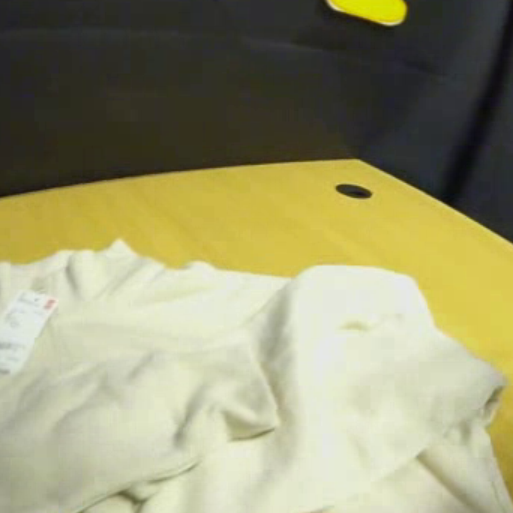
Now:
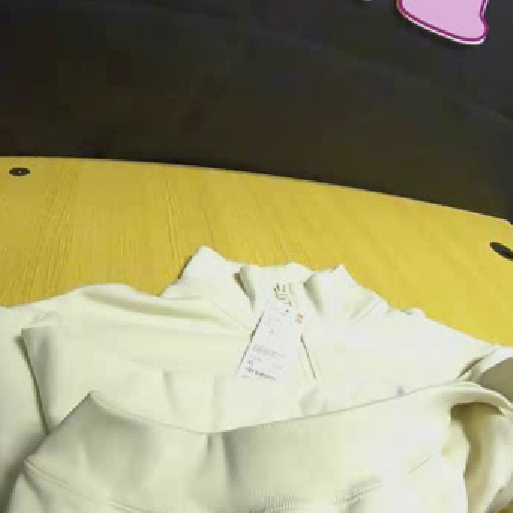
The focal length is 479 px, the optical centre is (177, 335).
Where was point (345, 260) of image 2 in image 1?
[131, 244]
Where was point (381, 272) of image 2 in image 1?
[166, 235]
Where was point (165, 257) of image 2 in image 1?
out of view
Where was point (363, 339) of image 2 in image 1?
[123, 306]
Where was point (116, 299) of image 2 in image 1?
out of view
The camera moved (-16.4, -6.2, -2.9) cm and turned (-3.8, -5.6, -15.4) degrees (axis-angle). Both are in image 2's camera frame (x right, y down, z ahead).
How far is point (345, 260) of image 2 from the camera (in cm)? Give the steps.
In image 1: (131, 244)
Lens distortion: too large to triangulate
Depth by eye ≈ 52.7 cm
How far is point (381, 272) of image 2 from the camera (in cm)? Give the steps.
In image 1: (166, 235)
Lens distortion: too large to triangulate
Depth by eye ≈ 51.8 cm
